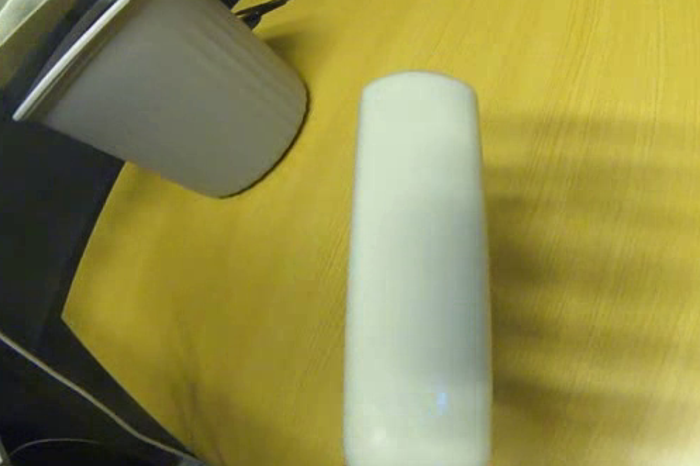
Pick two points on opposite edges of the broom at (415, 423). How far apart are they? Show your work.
Real size ≈ 3.3 cm
Endpoints: (342, 423), (490, 423)
Size in pixels = 490 − 342 = 148 px
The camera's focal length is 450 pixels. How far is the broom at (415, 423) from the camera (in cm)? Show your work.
Distance from the camera = focal length × real size / size in pixels = 450 × 3.3 / 148 = 10.0 cm
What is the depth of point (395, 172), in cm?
10.6
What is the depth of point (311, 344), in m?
0.354
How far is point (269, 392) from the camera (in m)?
0.360
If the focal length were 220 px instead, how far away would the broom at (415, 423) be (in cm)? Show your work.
Distance from the camera = focal length × real size / size in pixels = 220 × 3.3 / 148 = 4.9 cm
